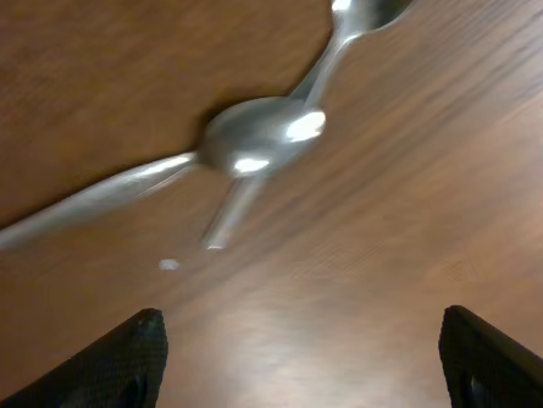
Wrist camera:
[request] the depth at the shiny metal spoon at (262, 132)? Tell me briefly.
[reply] Around 0.152 metres.
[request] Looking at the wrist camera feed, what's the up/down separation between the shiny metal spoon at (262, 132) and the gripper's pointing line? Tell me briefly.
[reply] 0.025 metres up relative to the gripper axis.
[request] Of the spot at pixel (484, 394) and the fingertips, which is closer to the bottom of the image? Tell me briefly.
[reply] The spot at pixel (484, 394) is nearer the bottom of the image than the fingertips.
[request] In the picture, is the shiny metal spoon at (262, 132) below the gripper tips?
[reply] No.
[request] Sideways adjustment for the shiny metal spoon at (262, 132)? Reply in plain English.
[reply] 0.016 metres to the left to line up with the shiny metal spoon at (262, 132).
